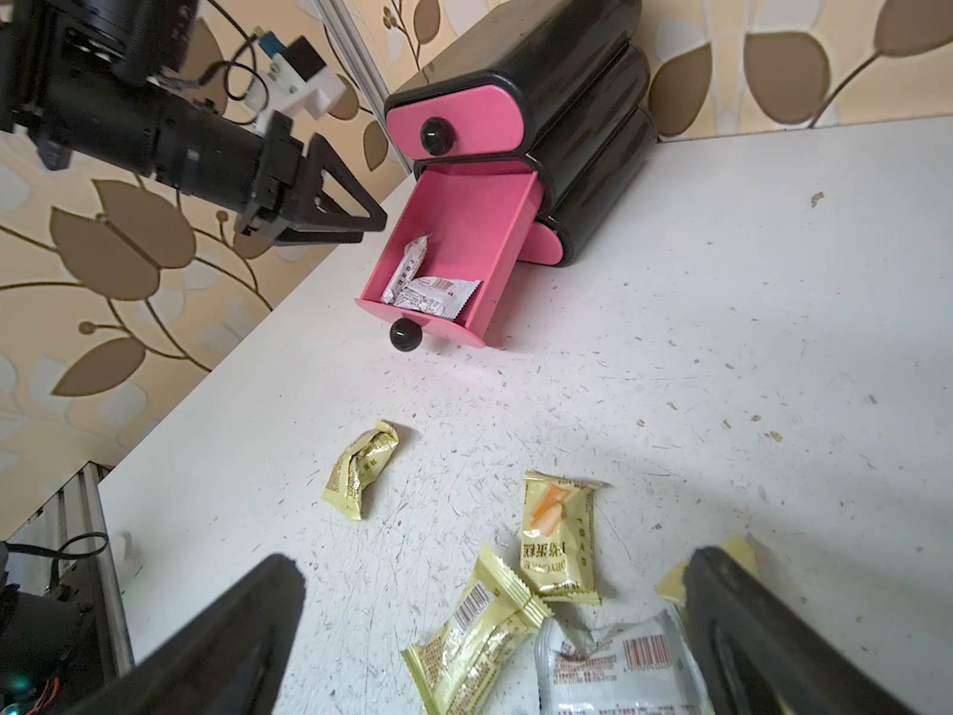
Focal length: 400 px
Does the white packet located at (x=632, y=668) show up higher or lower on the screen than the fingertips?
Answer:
Lower
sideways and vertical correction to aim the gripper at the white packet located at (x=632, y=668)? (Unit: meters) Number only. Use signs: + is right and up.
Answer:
[0.071, -0.125]
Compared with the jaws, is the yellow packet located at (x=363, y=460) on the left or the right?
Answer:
left
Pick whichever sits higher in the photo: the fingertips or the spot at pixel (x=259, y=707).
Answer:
The fingertips
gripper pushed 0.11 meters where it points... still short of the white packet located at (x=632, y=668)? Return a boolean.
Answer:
False
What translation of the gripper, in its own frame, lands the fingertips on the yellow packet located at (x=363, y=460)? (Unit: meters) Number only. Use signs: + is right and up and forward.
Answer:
[-0.104, -0.141, 0.203]
